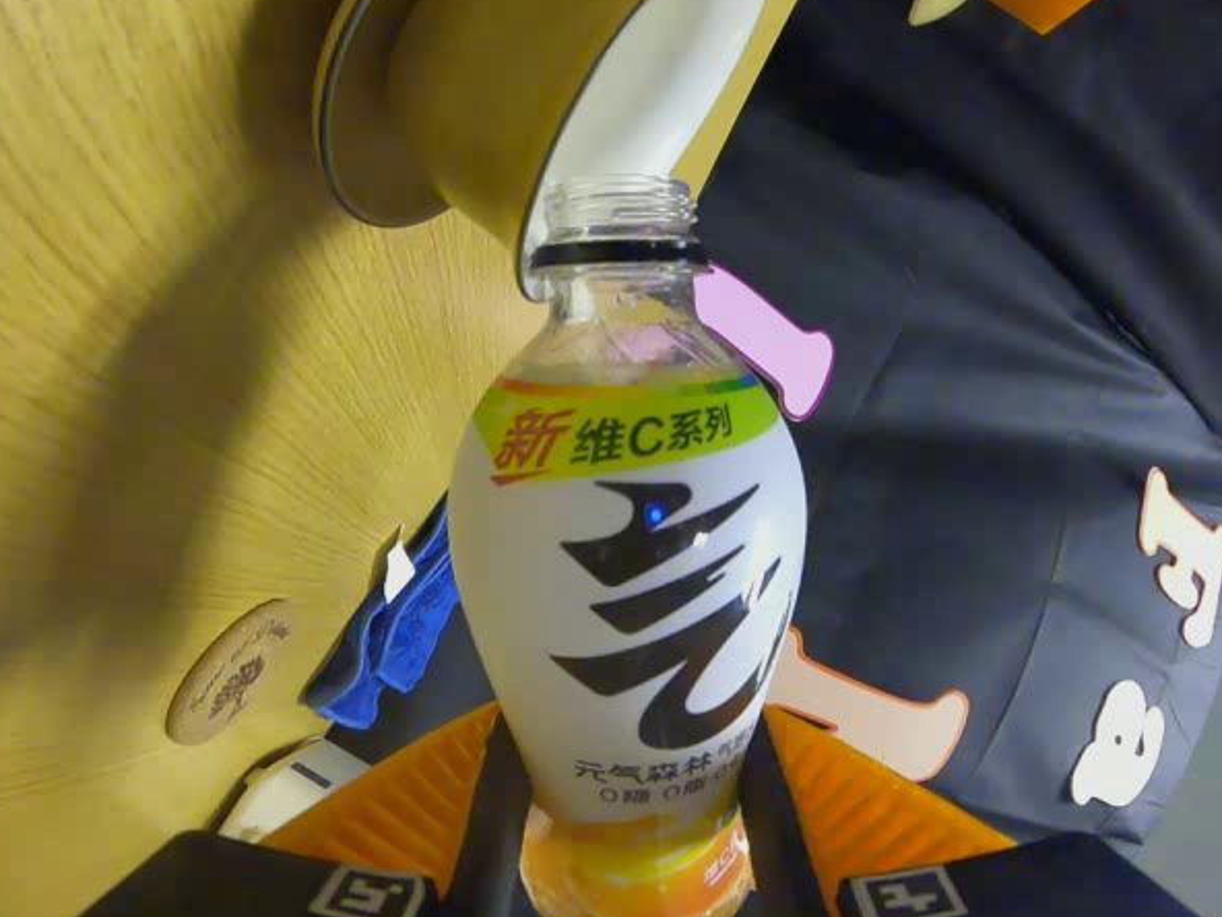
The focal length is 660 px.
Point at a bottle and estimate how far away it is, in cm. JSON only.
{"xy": [624, 498], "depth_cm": 8.3}
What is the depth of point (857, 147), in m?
0.815
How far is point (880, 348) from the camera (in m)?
0.789
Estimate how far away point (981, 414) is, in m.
0.773
